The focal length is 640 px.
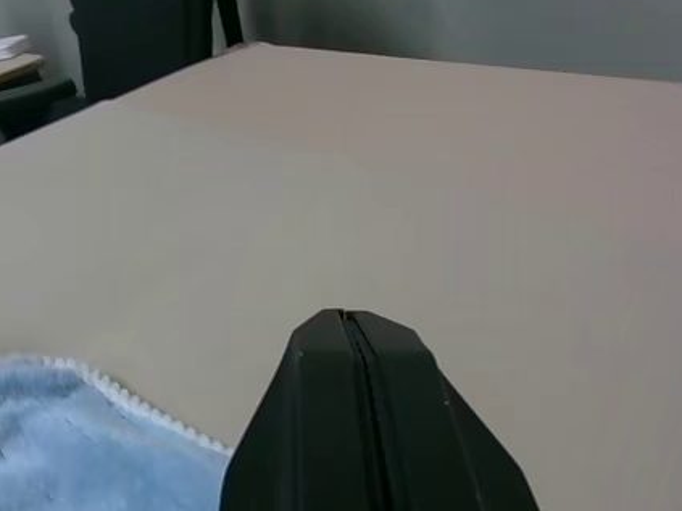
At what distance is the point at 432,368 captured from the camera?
7.6 cm

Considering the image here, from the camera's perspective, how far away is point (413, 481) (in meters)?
0.062

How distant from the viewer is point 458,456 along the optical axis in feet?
0.216

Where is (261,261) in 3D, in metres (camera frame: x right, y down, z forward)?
(-0.046, 0.004, 0.366)

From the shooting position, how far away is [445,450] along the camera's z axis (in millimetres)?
66

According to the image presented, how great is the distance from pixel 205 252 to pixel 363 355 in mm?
323

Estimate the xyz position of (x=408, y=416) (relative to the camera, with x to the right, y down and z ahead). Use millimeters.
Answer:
(7, 17, 69)

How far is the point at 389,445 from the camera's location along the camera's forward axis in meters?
0.065

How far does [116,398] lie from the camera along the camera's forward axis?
0.268 m

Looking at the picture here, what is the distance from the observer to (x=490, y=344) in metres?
0.274

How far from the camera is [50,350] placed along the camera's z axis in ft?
1.026

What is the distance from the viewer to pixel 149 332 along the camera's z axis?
0.318 m

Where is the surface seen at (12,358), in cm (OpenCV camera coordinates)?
(-16.7, 5.3, 30.7)
